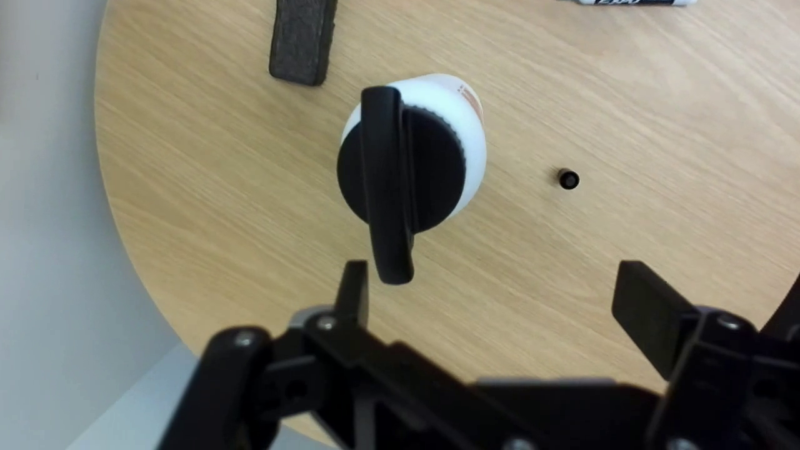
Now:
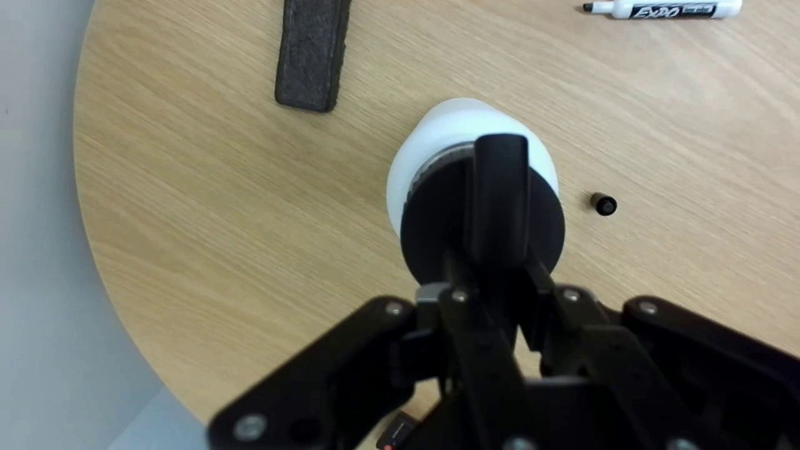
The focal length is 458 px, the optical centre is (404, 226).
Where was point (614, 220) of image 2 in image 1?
[580, 194]
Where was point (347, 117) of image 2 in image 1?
[336, 91]
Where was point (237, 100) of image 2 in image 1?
[238, 73]
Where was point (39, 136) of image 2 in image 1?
[64, 101]
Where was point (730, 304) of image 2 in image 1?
[687, 278]
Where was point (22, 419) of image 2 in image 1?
[50, 354]
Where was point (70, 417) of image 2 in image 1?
[93, 358]
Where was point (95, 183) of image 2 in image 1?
[113, 145]
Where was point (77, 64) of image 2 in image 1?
[98, 36]
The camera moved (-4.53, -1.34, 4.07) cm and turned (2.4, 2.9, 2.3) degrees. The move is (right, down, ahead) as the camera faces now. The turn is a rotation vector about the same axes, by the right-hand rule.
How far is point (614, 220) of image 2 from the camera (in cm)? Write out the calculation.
In image 1: (580, 194)
Lens distortion: small
Corrected for the turn = (580, 194) rotated by (-2.4, -2.9, -2.3) degrees = (553, 207)
Parallax in x = 553 − 614 = -61 px
Pixels from centre = 553 − 404 = 149 px
Depth = (focal length × move right − pixels from centre × move ahead) ÷ parallax = (458 × (-4.53) − 149 × 4.07) ÷ (-61) = (-2074.74 − 606.43) ÷ (-61) = -2681.17 ÷ (-61) = 44.0 cm
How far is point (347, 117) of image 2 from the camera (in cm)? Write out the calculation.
In image 1: (336, 91)
Lens distortion: small
Corrected for the turn = (336, 91) rotated by (-2.4, -2.9, -2.3) degrees = (308, 114)
Parallax in x = 308 − 347 = -39 px
Pixels from centre = 308 − 404 = -96 px
Depth = (focal length × move right − pixels from centre × move ahead) ÷ parallax = (458 × (-4.53) − (-96) × 4.07) ÷ (-39) = (-2074.74 − (-390.72)) ÷ (-39) = -1684.02 ÷ (-39) = 43.2 cm
